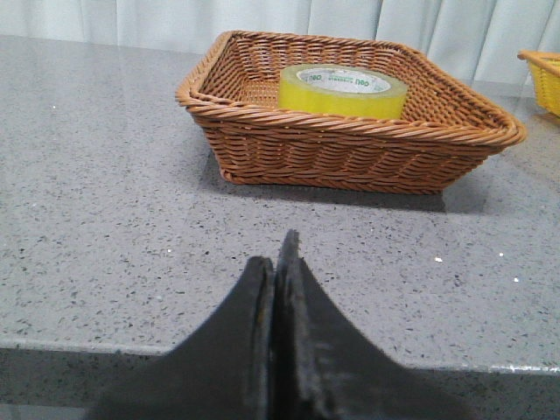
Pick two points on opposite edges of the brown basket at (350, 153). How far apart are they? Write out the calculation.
Physical size ≈ 23.4 cm
Edge pixels: (180, 104), (519, 122)
Size in pixels = √((519 - 180)² + (122 - 104)²) = 339 px
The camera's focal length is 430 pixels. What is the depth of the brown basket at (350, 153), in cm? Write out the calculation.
Distance from the camera = focal length · physical size / size in pixels = 430 · 23.4 / 339 = 29.7 cm
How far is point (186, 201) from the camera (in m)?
0.295
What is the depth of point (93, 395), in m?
0.190
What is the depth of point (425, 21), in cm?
73.5
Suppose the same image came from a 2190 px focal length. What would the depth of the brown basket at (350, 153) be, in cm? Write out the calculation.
Distance from the camera = focal length · physical size / size in pixels = 2190 · 23.4 / 339 = 151.2 cm
